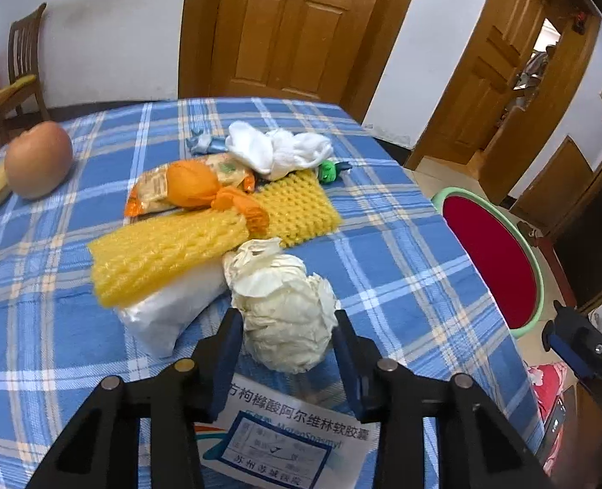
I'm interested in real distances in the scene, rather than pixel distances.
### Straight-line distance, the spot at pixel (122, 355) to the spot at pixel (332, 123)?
0.349 meters

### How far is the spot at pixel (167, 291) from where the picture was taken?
0.107 meters

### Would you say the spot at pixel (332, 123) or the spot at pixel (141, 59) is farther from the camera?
the spot at pixel (141, 59)

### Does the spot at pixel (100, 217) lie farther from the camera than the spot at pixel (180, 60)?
no

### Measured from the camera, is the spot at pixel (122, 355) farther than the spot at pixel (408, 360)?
no

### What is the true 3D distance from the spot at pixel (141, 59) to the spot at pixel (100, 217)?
1.342 meters

